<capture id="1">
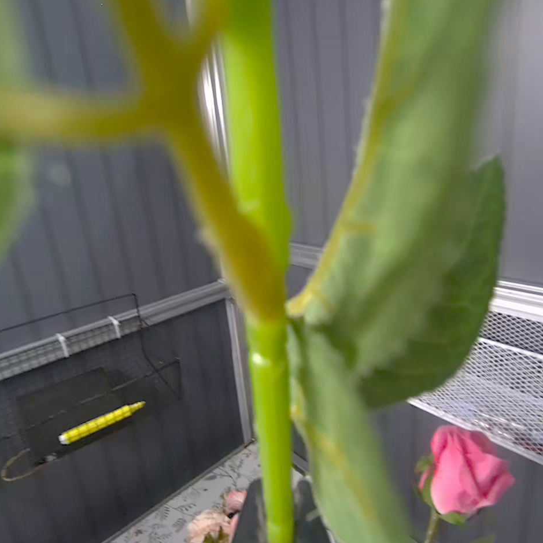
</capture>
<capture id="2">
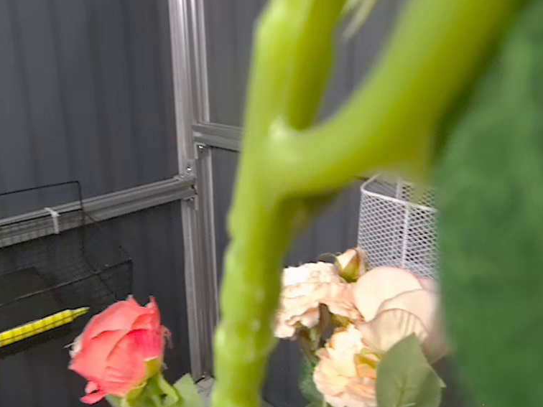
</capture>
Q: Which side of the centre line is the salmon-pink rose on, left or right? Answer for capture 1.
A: Right
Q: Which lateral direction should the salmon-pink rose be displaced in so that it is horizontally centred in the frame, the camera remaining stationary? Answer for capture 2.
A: Right
